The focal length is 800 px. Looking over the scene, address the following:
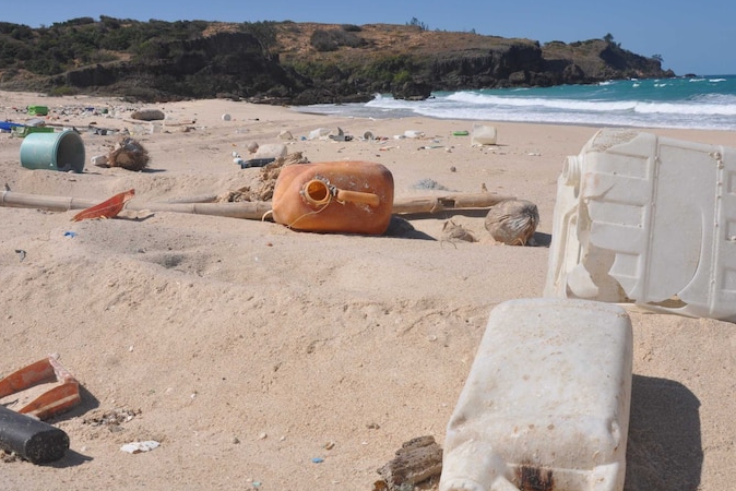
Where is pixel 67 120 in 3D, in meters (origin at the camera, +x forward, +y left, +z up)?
(14.87, 5.60, 2.33)

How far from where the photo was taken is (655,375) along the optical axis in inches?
129

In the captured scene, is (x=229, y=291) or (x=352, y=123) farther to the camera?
(x=352, y=123)

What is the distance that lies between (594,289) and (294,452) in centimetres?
146

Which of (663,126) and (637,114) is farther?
(637,114)

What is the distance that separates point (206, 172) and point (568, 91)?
41.0 m

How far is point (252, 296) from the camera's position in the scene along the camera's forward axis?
13.6 feet

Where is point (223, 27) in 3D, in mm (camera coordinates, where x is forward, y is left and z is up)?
(39005, 7060, 10630)

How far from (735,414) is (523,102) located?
30698 millimetres

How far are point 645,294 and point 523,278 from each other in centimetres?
126

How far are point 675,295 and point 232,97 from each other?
25187mm

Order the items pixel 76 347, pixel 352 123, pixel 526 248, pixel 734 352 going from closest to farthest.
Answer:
1. pixel 734 352
2. pixel 76 347
3. pixel 526 248
4. pixel 352 123

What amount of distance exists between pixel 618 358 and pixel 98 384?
7.83 ft

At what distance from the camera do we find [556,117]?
22.9 m

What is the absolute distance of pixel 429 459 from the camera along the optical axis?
109 inches

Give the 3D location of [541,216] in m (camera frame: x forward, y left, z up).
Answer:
(7.24, -1.57, 0.26)

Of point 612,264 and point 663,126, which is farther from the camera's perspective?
point 663,126

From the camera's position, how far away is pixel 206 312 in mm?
4104

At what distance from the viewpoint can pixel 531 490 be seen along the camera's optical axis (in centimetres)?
248

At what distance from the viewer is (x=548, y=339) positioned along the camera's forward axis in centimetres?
283

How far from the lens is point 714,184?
345 cm

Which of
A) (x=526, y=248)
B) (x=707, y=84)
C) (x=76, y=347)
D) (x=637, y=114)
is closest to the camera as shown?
(x=76, y=347)

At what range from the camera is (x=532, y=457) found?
2.47 metres
